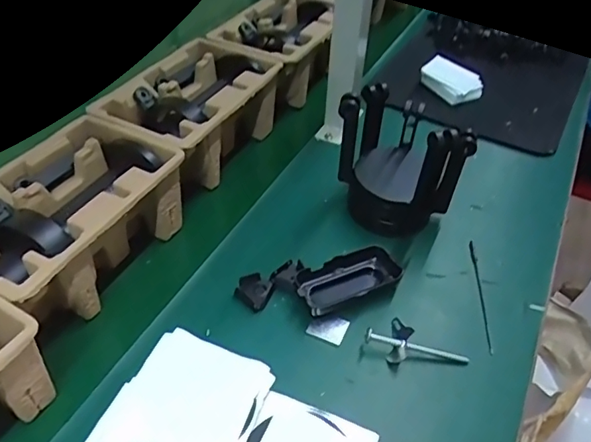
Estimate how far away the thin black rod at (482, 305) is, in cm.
55.9
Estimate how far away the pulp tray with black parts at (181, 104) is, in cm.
68.6
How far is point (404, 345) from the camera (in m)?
0.495
